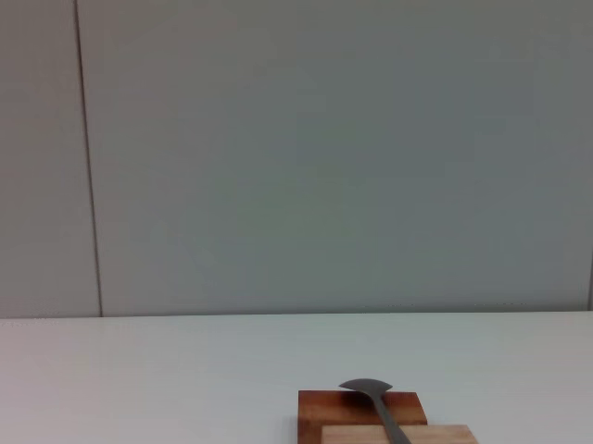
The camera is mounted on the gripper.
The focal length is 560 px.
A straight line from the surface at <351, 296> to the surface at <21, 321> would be 26.6 cm long.
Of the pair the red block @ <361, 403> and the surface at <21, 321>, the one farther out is the surface at <21, 321>.
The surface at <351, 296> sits 46.3 cm from the camera.
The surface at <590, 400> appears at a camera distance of 31.2 cm.
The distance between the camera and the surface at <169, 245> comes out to 45.2 cm.
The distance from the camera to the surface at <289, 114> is 43.0 cm.
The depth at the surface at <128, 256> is 45.3 cm.
